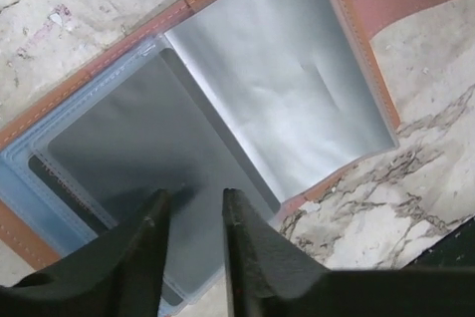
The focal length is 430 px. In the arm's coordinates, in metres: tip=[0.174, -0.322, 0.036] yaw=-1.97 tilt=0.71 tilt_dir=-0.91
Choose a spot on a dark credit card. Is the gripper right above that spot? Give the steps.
Dark credit card: pixel (130, 150)
Going straight down, the gripper lands at: (183, 185)
Offset right in the picture: about -0.019 m
Offset up in the picture: about 0.016 m
Picture right, in the arm's axes = (cos(yaw), sin(yaw)) = (cos(-1.97), sin(-1.97)) = (-0.389, -0.921)
Picture up, in the arm's axes = (-sin(yaw), cos(yaw)) = (0.921, -0.389)
Move = offset right * picture right + offset up * picture up = -0.019 * (-0.389, -0.921) + 0.016 * (0.921, -0.389) = (0.022, 0.011) m
Goal = tip + move = (0.174, -0.322) + (0.022, 0.011) = (0.196, -0.311) m
Length of the move = sqrt(0.022^2 + 0.011^2) = 0.025 m
Lined up (within 0.02 m)? 0.025 >= 0.02, so no
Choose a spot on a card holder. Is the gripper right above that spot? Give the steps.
Card holder: pixel (279, 69)
Going straight down, the gripper lands at: (183, 185)
Offset right in the picture: about 0.038 m
Offset up in the picture: about 0.042 m
Picture right, in the arm's axes = (cos(yaw), sin(yaw)) = (cos(-1.97), sin(-1.97)) = (-0.389, -0.921)
Picture up, in the arm's axes = (-sin(yaw), cos(yaw)) = (0.921, -0.389)
Move = offset right * picture right + offset up * picture up = 0.038 * (-0.389, -0.921) + 0.042 * (0.921, -0.389) = (0.024, -0.051) m
Goal = tip + move = (0.174, -0.322) + (0.024, -0.051) = (0.198, -0.373) m
Length of the move = sqrt(0.024^2 + (-0.051)^2) = 0.056 m
Lined up (within 0.02 m)? 0.056 >= 0.02, so no
